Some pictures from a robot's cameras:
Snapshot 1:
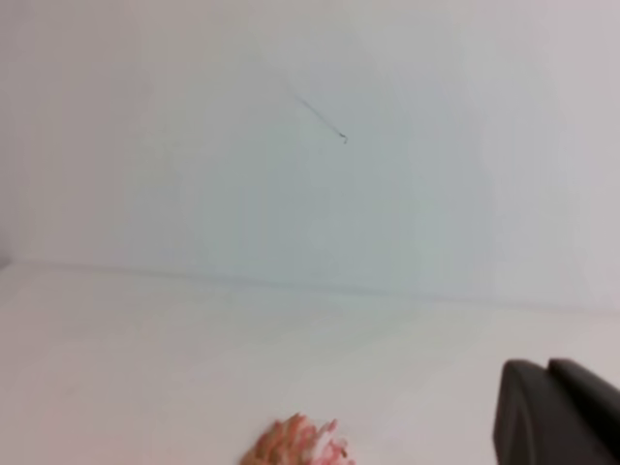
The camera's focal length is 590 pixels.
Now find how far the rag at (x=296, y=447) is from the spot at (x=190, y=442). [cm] Roughly 9.0 cm.
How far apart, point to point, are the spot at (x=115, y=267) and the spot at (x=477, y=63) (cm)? That's roughly 50.2 cm.
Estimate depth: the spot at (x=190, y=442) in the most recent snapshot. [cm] Somewhere near 49.8 cm.
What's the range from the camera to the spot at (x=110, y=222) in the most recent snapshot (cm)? Around 74.4 cm.
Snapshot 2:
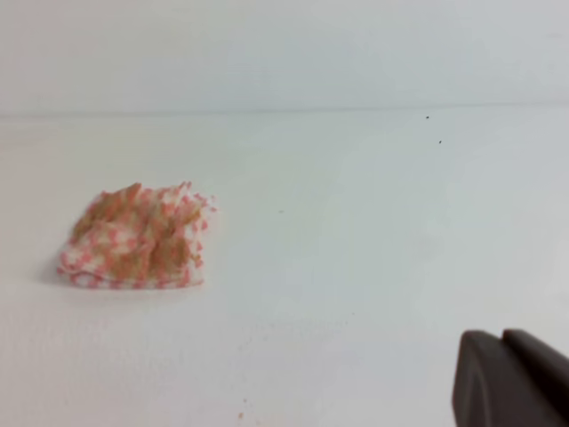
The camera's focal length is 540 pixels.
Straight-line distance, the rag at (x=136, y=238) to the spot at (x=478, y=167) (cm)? Close to 31.4 cm.
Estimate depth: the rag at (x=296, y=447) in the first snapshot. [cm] About 48.4 cm.
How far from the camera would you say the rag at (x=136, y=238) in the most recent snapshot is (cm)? I'd estimate 38.5 cm.
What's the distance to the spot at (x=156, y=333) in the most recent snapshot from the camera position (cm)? 33.1 cm or so.
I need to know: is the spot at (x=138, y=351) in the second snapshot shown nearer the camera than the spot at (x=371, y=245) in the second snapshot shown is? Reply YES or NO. YES
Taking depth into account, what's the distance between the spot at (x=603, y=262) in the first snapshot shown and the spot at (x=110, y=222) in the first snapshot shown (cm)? About 56.0 cm.
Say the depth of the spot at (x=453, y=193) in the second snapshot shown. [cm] Around 46.6 cm.
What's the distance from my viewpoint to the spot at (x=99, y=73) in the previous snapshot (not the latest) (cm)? It's 64.4 cm away.
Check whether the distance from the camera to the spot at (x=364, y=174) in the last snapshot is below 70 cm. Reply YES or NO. YES
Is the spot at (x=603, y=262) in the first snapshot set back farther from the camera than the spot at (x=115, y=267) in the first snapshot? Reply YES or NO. NO
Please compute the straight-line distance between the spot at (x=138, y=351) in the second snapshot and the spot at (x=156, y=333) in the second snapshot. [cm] roughly 1.7 cm
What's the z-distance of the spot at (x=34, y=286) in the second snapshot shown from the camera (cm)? Somewhere near 35.7 cm.
